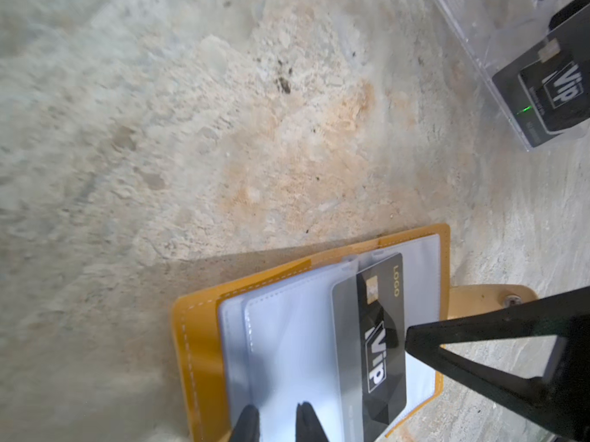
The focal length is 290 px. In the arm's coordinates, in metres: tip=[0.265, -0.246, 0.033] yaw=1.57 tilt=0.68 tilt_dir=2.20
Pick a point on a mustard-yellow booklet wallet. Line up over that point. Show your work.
Mustard-yellow booklet wallet: at (198, 357)
Spot straight below the gripper: (261, 396)
Gap right in the picture ~ -0.022 m
Gap up in the picture ~ 0.018 m
Picture right, in the arm's axes = (cos(yaw), sin(yaw)) = (cos(1.57), sin(1.57)) = (0.001, 1.000)
Picture up, in the arm's axes = (-sin(yaw), cos(yaw)) = (-1.000, 0.001)
Move = gap right * picture right + gap up * picture up = -0.022 * (0.001, 1.000) + 0.018 * (-1.000, 0.001) = (-0.018, -0.022) m
New position = tip + move = (0.265, -0.246) + (-0.018, -0.022) = (0.247, -0.268) m
Length of the move = sqrt((-0.018)**2 + (-0.022)**2) = 0.028 m
Lined up before the move (within 0.02 m)? 0.028 >= 0.02, so no
